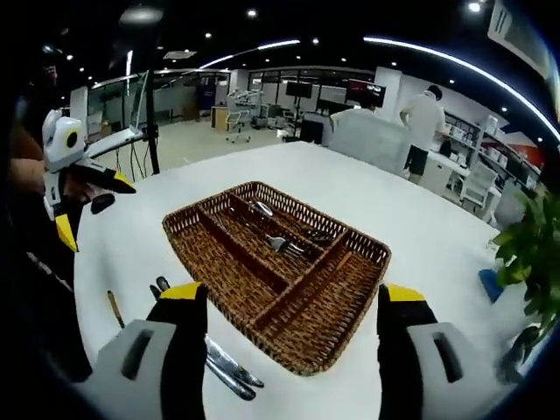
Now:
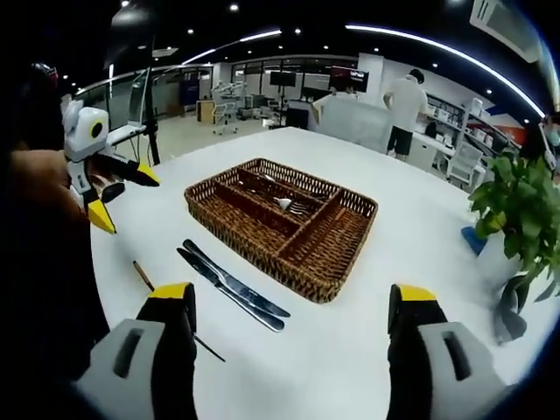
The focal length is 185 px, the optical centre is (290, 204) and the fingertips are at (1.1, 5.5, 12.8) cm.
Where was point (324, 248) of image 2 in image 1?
[317, 308]
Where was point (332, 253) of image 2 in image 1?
[326, 315]
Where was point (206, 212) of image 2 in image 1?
[180, 250]
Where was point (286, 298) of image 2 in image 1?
[262, 366]
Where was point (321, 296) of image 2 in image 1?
[305, 372]
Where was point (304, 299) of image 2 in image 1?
[285, 370]
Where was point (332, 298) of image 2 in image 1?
[321, 372]
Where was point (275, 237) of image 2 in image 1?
[259, 289]
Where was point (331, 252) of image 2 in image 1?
[325, 313]
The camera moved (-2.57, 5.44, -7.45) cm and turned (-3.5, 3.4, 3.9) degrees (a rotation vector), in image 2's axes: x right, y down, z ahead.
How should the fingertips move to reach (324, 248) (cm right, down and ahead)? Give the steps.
In image 1: (317, 308)
Lens distortion: too large to triangulate
Estimated depth ≈ 32.2 cm
Right of the camera ≈ 6.1 cm
Down from the camera ≈ 8.1 cm
Offset = (right, down, depth) - fingertips = (6.1, 8.1, 32.2) - (1.1, 5.5, 12.8) = (5.0, 2.6, 19.4) cm
Would the fingertips close on that exact spot? no
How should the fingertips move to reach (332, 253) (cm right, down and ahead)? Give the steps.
In image 1: (326, 315)
Lens distortion: too large to triangulate
Estimated depth ≈ 31.3 cm
Right of the camera ≈ 7.4 cm
Down from the camera ≈ 8.7 cm
Offset = (right, down, depth) - fingertips = (7.4, 8.7, 31.3) - (1.1, 5.5, 12.8) = (6.3, 3.2, 18.5) cm
Would the fingertips close on that exact spot? no
